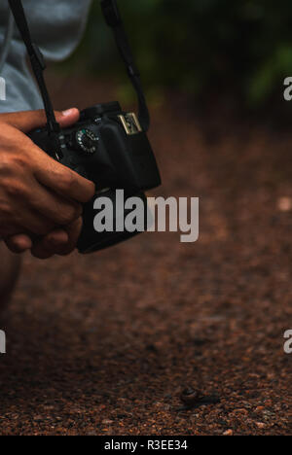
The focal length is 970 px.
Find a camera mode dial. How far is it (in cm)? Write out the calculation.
Pixel: (86, 141)
Edge pixels: (80, 129), (92, 154)
Apparent size = sqrt((92 - 80)^2 + (154 - 129)^2) = 28 px
Physical size ≈ 2.0 cm
Distance = focal length * physical size / apparent size = 970 * 2.0 / 28 = 69.3 cm
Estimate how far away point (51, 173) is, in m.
0.68
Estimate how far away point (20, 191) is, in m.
0.68
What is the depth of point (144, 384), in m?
0.77
